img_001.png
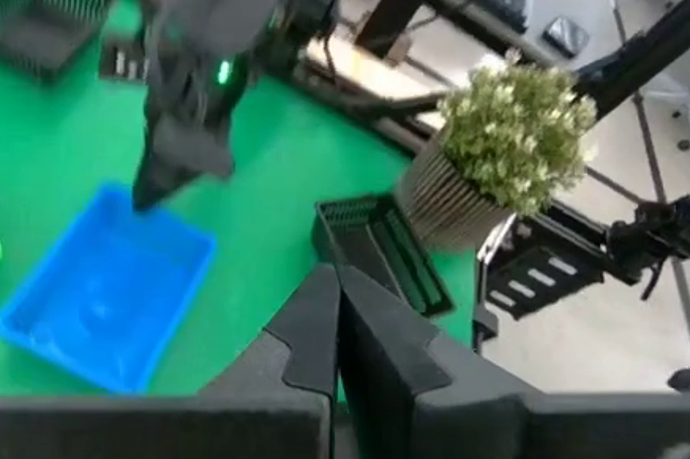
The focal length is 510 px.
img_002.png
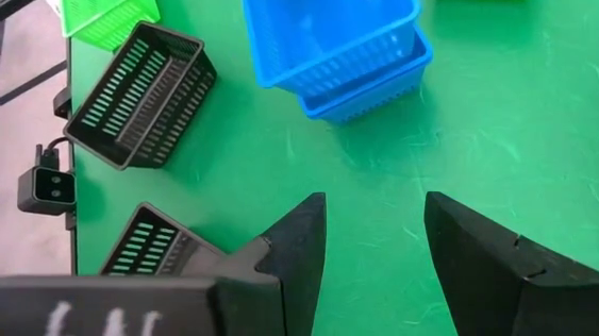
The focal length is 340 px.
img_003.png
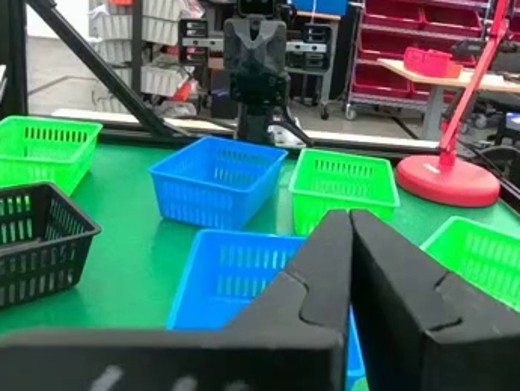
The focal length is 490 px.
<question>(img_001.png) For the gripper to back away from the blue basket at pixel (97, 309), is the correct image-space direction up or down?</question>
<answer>Up</answer>
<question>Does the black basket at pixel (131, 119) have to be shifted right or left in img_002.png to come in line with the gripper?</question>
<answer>Right</answer>
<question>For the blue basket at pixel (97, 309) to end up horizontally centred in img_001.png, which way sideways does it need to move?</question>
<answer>Right</answer>
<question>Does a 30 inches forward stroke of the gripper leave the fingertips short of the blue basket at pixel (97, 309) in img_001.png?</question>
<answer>No</answer>
